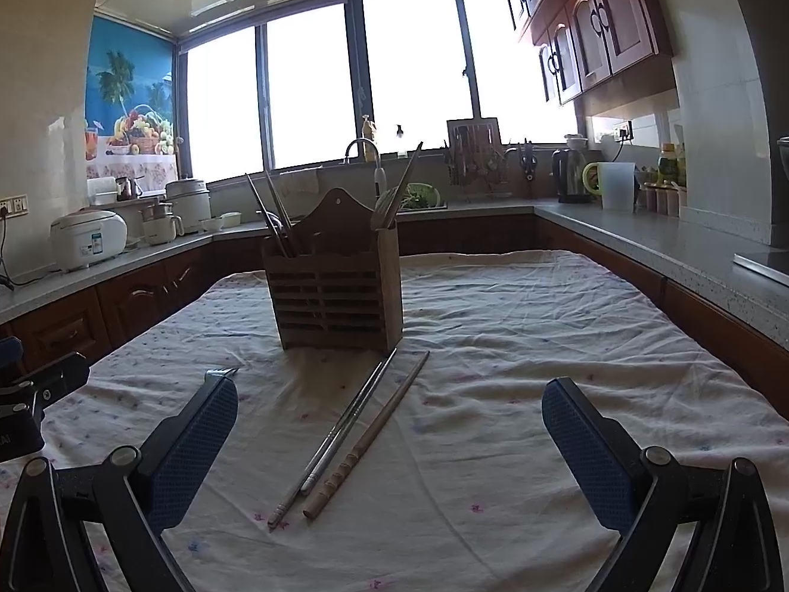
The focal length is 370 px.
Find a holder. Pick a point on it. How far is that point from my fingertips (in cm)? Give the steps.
Where the fingertips would meet: at (390, 372), depth ≈ 12.9 cm
Holder: at (335, 297), depth ≈ 39.8 cm
Ahead = object depth − fingertip depth = 39.8 − 12.9 = 26.9 cm
Right of the fingertips ≈ -5.8 cm
Down from the fingertips ≈ -0.8 cm
Total distance = √(ahead² + right² + down²) = √(26.9² + (-5.8)² + (-0.8)²) = 27.5 cm
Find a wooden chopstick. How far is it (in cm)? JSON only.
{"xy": [370, 437], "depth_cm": 25.9}
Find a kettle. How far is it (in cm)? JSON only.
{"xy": [570, 175], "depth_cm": 133.4}
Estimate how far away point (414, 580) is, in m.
0.135
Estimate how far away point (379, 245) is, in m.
0.372
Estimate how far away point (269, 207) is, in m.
2.088
